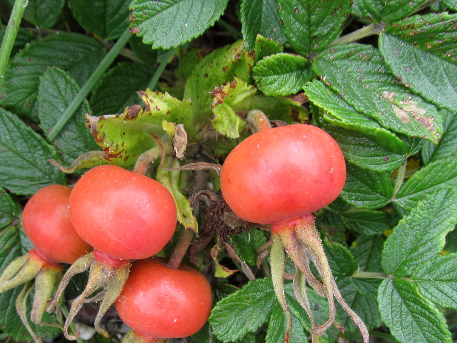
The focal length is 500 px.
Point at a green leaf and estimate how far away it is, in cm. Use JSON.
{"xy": [376, 90], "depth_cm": 10.5}
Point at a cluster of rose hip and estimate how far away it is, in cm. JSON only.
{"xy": [144, 232], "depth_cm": 9.6}
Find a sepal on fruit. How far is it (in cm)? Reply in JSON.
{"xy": [14, 280], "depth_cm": 11.3}
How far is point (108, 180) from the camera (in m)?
0.10
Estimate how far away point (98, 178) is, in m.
0.10
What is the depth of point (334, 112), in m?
0.10
